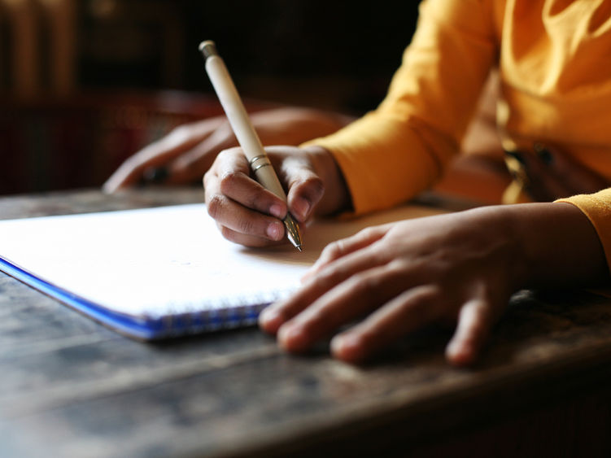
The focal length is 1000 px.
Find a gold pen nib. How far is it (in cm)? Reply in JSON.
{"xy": [293, 231], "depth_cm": 53.2}
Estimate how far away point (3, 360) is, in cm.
41.6
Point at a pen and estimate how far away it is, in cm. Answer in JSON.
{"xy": [245, 131], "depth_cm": 59.1}
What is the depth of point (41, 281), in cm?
49.0
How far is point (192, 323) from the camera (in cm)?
43.8
